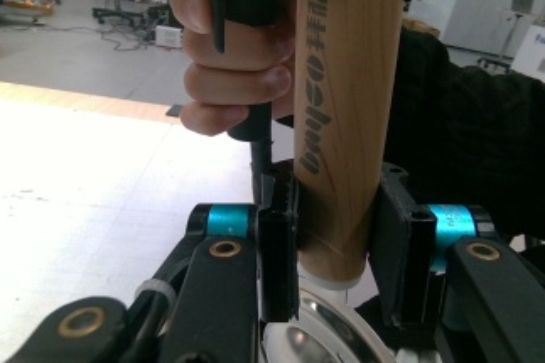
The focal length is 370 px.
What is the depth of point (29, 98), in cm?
51.3
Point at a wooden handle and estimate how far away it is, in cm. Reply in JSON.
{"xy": [351, 14], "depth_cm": 7.3}
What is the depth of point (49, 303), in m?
0.246
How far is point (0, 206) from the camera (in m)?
0.314
